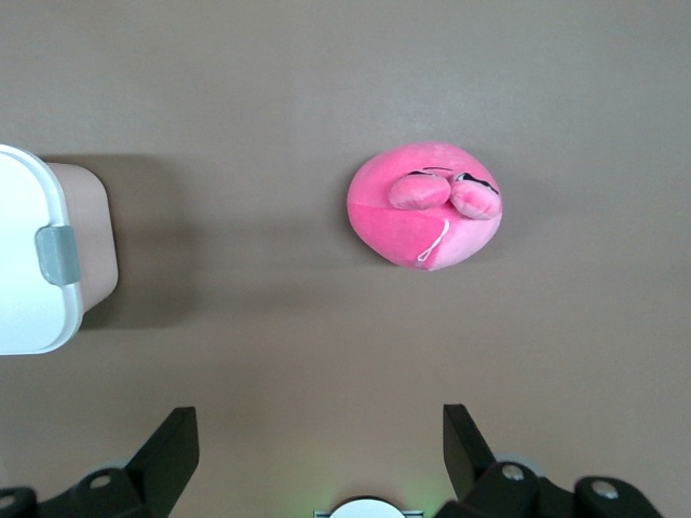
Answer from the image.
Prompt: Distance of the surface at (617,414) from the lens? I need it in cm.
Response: Somewhere near 65.4 centimetres.

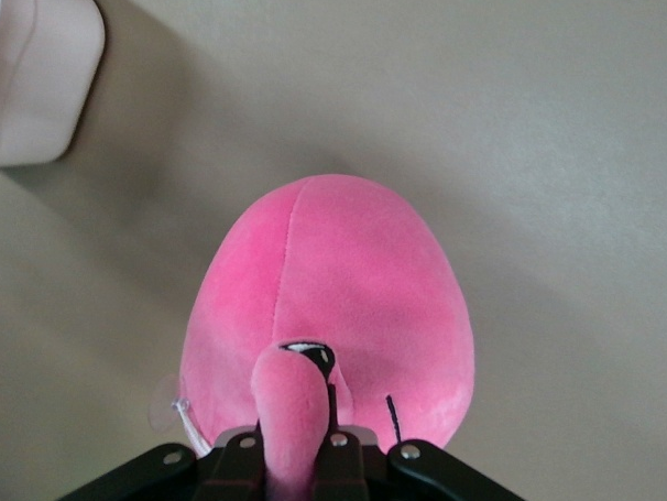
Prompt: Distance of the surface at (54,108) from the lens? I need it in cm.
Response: Somewhere near 42.2 centimetres.

